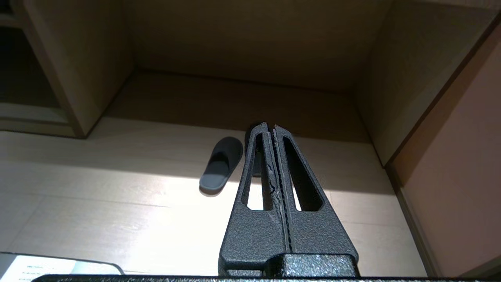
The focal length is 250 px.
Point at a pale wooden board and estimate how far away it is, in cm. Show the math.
Location: (296, 43)
Endpoints: (134, 46), (372, 46)
Span in pixels = 372 - 134 = 238 px
Physical span ~ 112.2 cm
Depth = focal length * physical span / span in pixels = 250 * 112.2 / 238 = 117.9 cm
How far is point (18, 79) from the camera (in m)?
1.038
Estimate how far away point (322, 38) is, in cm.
114.7
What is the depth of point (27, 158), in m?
0.868
